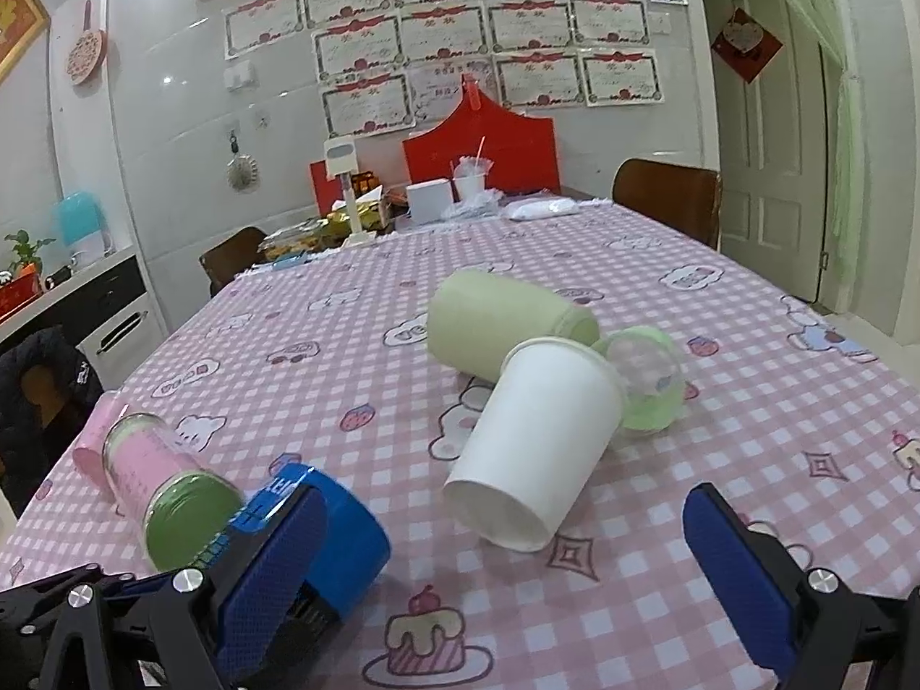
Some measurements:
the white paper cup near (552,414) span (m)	0.105
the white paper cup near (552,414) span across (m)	0.057
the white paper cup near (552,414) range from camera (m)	0.197
